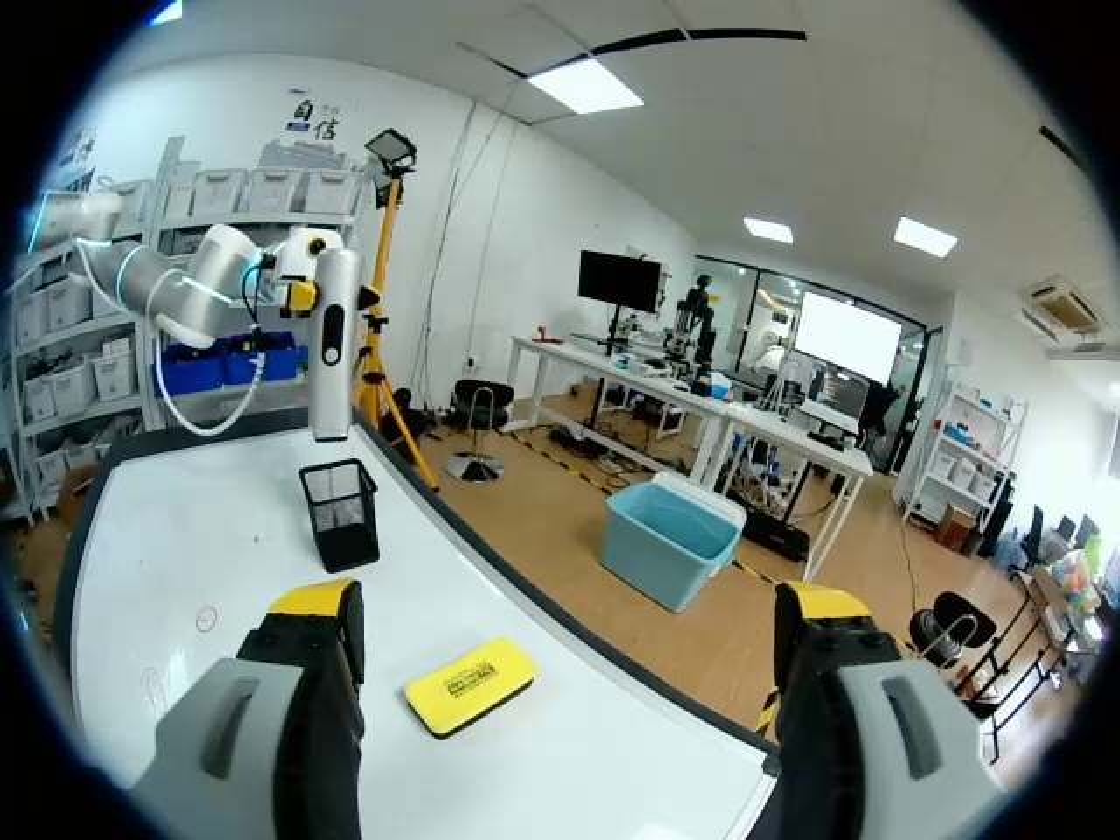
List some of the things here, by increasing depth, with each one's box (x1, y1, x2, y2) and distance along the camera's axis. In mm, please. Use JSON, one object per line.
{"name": "yellow whiteboard eraser", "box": [404, 639, 536, 738], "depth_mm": 214}
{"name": "black mesh pen holder", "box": [299, 458, 380, 572], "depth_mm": 369}
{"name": "white storage box", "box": [304, 170, 359, 215], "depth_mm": 1287}
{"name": "white desk", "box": [712, 404, 873, 581], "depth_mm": 1295}
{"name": "light blue plastic bin", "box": [602, 483, 740, 612], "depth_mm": 1336}
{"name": "white projection screen", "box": [794, 292, 901, 385], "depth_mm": 1505}
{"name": "yellow tripod", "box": [355, 173, 439, 490], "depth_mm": 1880}
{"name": "black monitor", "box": [578, 250, 660, 313], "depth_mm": 2349}

